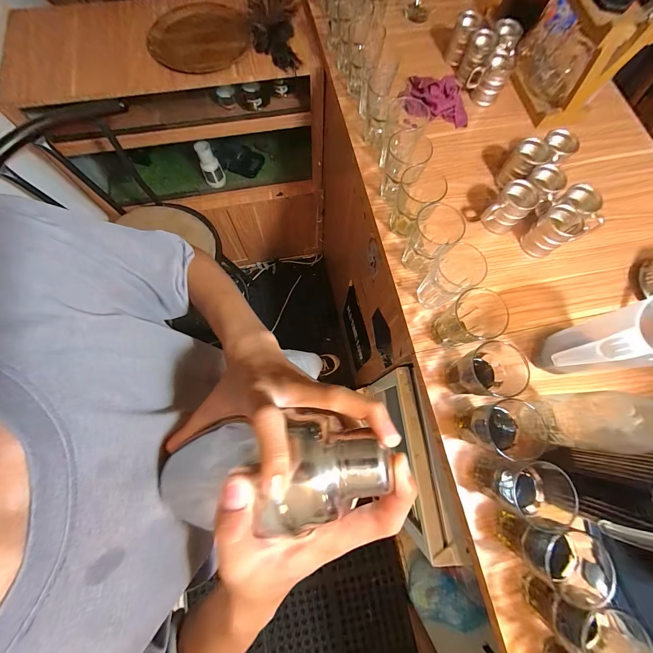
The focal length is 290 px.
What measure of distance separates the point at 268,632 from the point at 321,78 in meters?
2.078

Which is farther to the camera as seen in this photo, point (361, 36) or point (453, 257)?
point (361, 36)

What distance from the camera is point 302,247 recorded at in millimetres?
1649

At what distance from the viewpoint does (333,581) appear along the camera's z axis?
50.27 inches

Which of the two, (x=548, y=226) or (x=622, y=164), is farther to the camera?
(x=622, y=164)

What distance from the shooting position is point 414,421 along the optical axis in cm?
74.1

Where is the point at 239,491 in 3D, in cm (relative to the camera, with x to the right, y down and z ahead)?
(-5.1, 9.7, 16.9)

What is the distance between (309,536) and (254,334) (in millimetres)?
183

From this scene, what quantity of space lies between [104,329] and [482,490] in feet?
1.955

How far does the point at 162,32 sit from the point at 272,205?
2.011ft

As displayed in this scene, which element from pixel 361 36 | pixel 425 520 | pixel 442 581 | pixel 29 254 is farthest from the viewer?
pixel 442 581

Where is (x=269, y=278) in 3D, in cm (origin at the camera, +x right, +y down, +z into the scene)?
(-33.6, -28.3, 170.7)

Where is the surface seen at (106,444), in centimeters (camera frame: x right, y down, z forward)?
(-14.0, 7.5, 18.3)

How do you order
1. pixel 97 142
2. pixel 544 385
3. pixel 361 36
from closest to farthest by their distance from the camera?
pixel 544 385 → pixel 361 36 → pixel 97 142

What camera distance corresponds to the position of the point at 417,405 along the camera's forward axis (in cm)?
74.5

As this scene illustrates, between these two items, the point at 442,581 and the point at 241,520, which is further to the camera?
the point at 442,581

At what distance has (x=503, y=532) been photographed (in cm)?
49.4

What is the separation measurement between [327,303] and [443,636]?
1.380 metres

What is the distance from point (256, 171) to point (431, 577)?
1817 mm

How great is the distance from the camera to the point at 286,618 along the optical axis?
1200 mm

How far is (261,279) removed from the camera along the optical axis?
5.580 feet

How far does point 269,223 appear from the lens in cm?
141.8

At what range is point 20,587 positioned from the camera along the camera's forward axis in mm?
135
